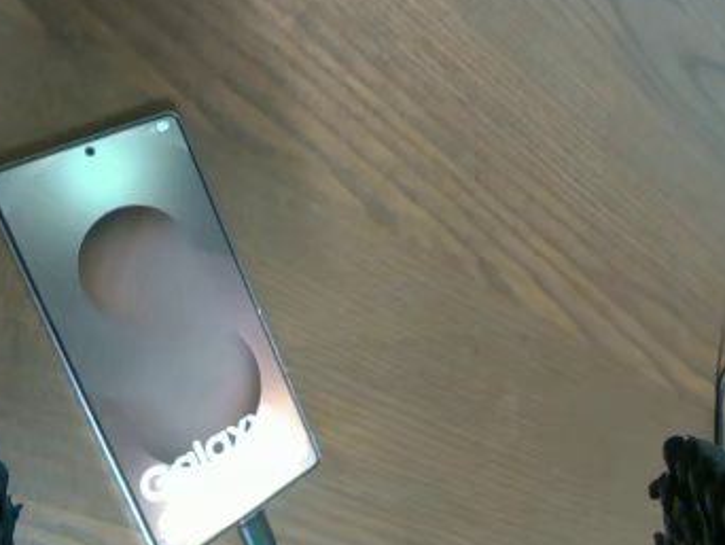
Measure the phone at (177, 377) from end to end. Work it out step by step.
Physical size ≈ 16.2 cm
Edge pixels: (78, 143), (238, 522)
Size in the image = sqrt((238 - 78)^2 + (522 - 143)^2) = 411 px
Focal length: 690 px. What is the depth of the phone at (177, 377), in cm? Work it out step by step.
Depth = focal length * physical size / size in the image = 690 * 16.2 / 411 = 27.2 cm
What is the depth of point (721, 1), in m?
0.576
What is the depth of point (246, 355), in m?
0.286
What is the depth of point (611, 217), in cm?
45.6
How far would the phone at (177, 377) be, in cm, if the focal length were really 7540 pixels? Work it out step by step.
Depth = focal length * physical size / size in the image = 7540 * 16.2 / 411 = 297.2 cm
